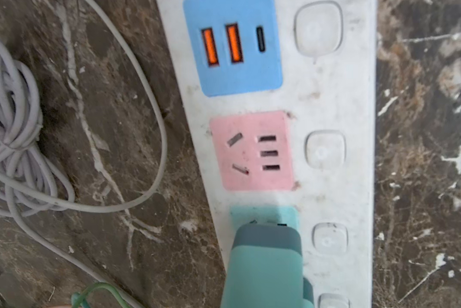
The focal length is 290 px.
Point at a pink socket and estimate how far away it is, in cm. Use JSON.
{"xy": [253, 150], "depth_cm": 12.5}
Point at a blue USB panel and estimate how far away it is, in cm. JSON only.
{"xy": [232, 38], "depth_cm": 10.8}
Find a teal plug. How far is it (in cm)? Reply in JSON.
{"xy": [262, 297], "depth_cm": 9.0}
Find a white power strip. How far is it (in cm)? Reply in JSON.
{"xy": [340, 101], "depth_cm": 10.8}
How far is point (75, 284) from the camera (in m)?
0.260
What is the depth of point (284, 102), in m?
0.113
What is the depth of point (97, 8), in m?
0.144
